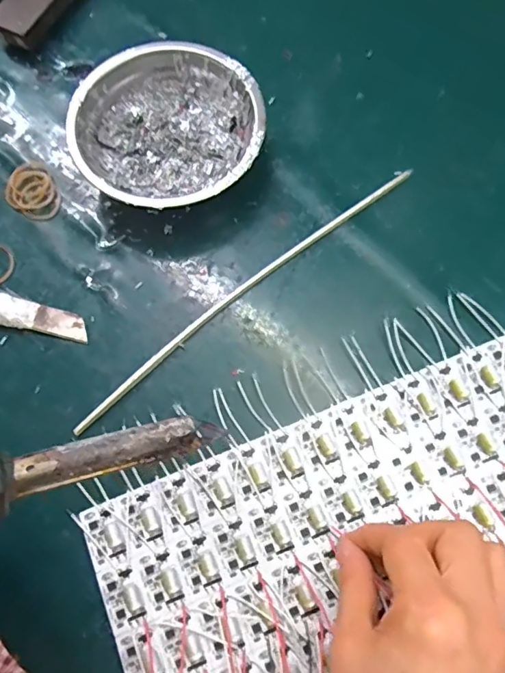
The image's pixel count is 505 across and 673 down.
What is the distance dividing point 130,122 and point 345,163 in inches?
6.28

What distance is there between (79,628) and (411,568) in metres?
0.186

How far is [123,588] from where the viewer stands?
284 mm

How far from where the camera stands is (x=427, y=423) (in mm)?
307

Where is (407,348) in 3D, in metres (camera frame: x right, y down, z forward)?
(0.099, 0.008, 0.319)

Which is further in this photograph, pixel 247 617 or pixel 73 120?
pixel 73 120

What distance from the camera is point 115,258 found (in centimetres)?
34.4

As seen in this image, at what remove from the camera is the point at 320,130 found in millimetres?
368

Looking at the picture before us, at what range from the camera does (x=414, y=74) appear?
1.227 feet

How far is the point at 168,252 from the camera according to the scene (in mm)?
347

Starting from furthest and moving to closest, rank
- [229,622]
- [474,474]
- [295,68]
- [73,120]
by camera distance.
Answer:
[295,68] > [73,120] > [474,474] > [229,622]

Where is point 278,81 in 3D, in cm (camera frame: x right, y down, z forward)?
(1.9, -19.2, 37.5)

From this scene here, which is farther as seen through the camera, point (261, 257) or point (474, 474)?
point (261, 257)

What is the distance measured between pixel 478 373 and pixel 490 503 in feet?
0.255

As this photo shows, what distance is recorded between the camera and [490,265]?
33.4 cm

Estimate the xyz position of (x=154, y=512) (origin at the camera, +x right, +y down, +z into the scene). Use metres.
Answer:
(-0.058, 0.104, 0.295)

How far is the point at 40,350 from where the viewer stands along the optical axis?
1.068 feet

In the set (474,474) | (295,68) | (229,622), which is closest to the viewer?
(229,622)

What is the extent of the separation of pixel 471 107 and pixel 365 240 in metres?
0.132

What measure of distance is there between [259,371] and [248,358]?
0.037ft

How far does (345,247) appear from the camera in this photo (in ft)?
1.120

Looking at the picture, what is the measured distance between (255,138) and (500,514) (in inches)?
10.79
